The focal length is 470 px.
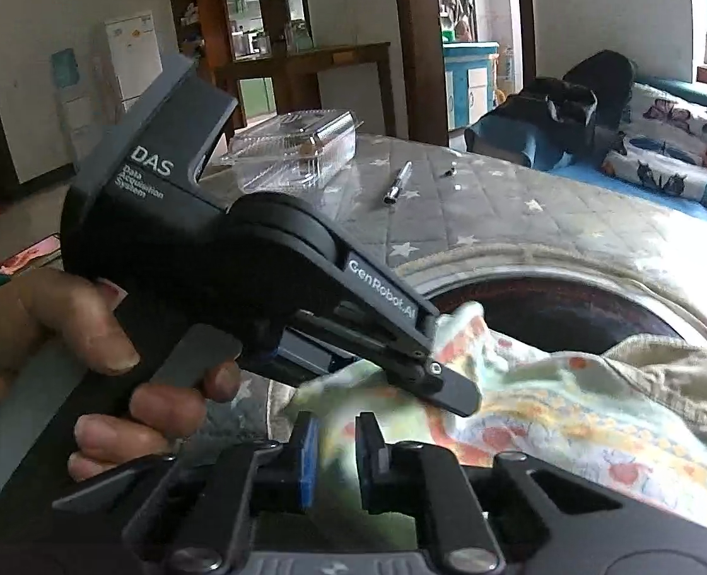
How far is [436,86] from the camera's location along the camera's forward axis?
266.0cm

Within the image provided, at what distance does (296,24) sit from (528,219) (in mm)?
3002

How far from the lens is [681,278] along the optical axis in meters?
0.333

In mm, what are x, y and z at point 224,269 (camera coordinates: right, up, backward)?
(-40, 6, -144)

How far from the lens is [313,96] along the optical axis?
10.328 feet

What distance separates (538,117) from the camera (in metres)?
1.367

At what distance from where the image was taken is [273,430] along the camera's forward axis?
242 millimetres

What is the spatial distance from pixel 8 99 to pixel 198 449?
15.568 feet

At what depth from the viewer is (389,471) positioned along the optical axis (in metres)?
0.094

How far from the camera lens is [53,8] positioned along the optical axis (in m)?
3.197

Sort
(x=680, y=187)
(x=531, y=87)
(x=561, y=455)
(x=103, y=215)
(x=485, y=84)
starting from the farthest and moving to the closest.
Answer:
(x=485, y=84)
(x=531, y=87)
(x=680, y=187)
(x=561, y=455)
(x=103, y=215)

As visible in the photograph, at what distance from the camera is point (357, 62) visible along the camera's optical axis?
8.344 feet

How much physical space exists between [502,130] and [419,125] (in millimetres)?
1379

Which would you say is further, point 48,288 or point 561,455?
point 561,455

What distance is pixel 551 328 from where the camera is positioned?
0.301 meters

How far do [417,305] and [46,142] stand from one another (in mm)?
4844

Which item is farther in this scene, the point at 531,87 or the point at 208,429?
the point at 531,87

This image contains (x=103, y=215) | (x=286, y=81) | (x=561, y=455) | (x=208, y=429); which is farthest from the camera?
(x=286, y=81)

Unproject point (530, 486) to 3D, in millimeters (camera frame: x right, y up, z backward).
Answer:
(33, -36, -77)

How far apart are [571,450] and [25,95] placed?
16.034 ft

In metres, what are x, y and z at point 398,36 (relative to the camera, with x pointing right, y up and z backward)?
(0.279, 1.483, -2.483)

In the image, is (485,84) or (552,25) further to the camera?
(485,84)

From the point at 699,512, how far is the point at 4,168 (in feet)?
16.426
